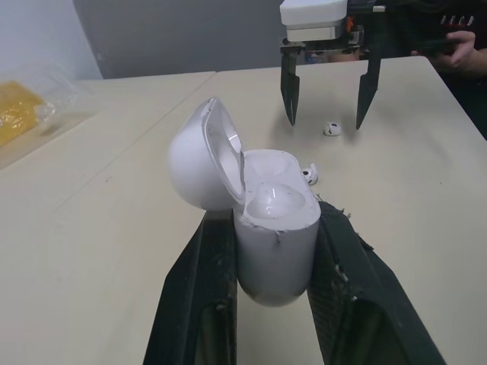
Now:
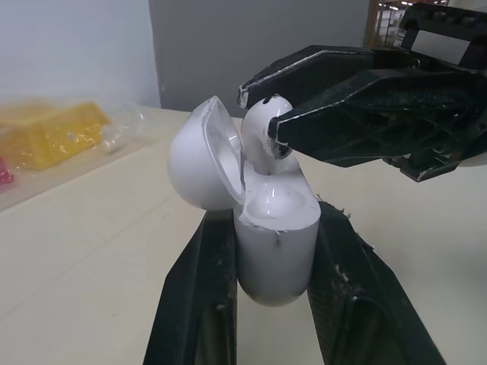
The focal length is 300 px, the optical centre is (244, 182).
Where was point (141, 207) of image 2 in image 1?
[84, 183]
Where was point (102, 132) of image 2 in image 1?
[31, 112]
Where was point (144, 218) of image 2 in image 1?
[87, 193]
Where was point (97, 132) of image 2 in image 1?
[24, 111]
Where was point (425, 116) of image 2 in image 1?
moved
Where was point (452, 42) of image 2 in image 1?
out of view
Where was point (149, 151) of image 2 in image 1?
[88, 125]
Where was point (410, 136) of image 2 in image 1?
moved
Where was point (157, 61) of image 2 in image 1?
[85, 25]
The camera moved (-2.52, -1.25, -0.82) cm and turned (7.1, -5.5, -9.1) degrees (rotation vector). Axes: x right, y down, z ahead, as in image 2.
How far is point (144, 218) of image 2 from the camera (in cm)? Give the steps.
Match in image 1: (87, 193)
Lens distortion: small
Without the rotation = (87, 193) rotated by (-7.1, 5.5, 9.1) degrees = (118, 207)
Parallax in x = 118 - 144 = -26 px
Pixels from centre = 118 - 244 = -126 px
Depth = (focal length × move right - pixels from centre × move ahead) / parallax = (300 × (-2.52) - (-126) × (-0.82)) / (-26) = (-756 - 103.32) / (-26) = -859.32 / (-26) = 33.1 cm
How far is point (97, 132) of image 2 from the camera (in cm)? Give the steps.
Match in image 1: (24, 111)
Lens distortion: small
Without the rotation = (24, 111) rotated by (-7.1, 5.5, 9.1) degrees = (80, 124)
Parallax in x = 80 - 97 = -17 px
Pixels from centre = 80 - 244 = -164 px
Depth = (focal length × move right - pixels from centre × move ahead) / parallax = (300 × (-2.52) - (-164) × (-0.82)) / (-17) = (-756 - 134.48) / (-17) = -890.48 / (-17) = 52.4 cm
